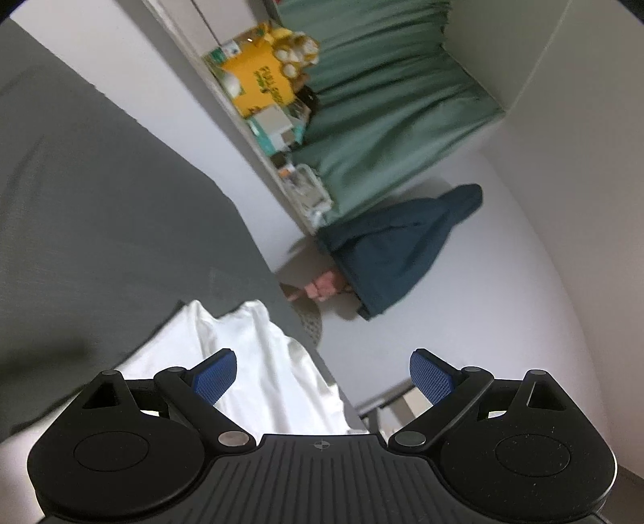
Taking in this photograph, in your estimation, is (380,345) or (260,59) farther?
(380,345)

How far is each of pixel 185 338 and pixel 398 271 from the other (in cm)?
141.5

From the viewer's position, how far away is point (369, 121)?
1459 millimetres

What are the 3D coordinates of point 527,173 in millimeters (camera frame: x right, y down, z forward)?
(1361, -686, 1519)

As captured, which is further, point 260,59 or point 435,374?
point 260,59

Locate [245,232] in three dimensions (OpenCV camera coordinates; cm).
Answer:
(-19.3, -12.4, 78.1)

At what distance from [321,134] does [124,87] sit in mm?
1338

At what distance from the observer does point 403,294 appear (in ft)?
5.366

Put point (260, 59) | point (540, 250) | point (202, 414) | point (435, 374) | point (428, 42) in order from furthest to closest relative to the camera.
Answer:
point (540, 250)
point (428, 42)
point (260, 59)
point (435, 374)
point (202, 414)

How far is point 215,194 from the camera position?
2.260 feet

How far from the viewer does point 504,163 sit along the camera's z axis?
5.449ft

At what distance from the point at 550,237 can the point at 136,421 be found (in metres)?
2.271

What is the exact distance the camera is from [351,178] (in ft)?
4.864

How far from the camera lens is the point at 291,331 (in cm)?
64.9

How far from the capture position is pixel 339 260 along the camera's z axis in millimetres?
1579

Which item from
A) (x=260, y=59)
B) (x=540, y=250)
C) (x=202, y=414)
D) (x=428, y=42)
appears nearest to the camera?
(x=202, y=414)

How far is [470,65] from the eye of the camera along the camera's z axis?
130.3cm

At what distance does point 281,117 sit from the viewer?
106.8cm

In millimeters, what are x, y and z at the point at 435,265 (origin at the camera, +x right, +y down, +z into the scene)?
(762, -89, 1849)

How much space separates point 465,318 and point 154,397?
2.023m

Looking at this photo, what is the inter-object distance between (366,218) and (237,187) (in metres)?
0.834

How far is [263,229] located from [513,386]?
4.037ft

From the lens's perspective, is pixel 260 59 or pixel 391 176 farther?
pixel 391 176
